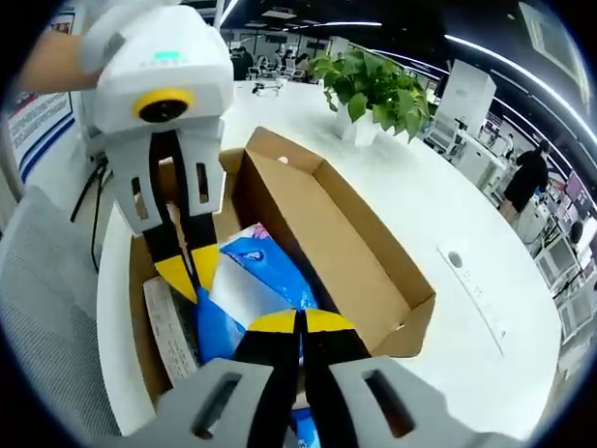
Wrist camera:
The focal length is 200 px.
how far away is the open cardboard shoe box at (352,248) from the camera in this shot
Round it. 25 cm.
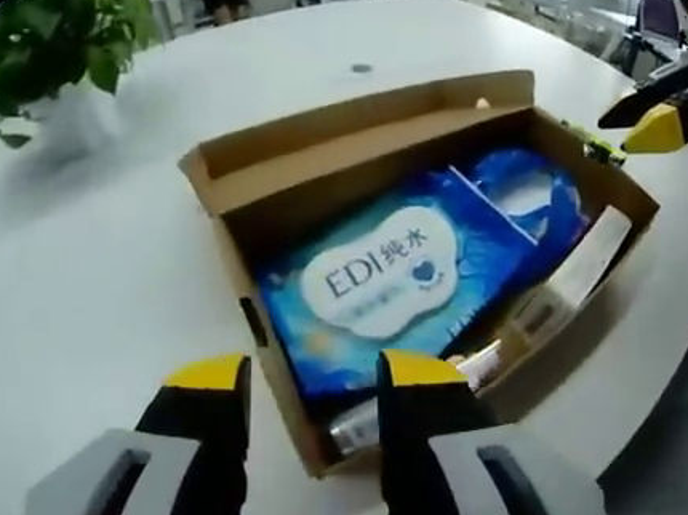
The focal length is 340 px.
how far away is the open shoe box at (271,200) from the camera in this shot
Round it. 20 cm.
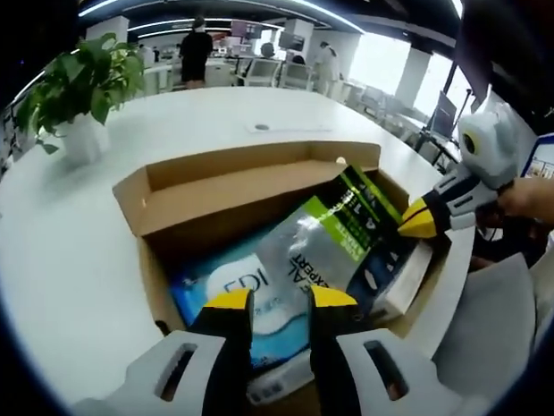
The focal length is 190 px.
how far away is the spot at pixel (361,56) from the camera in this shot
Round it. 367 cm.
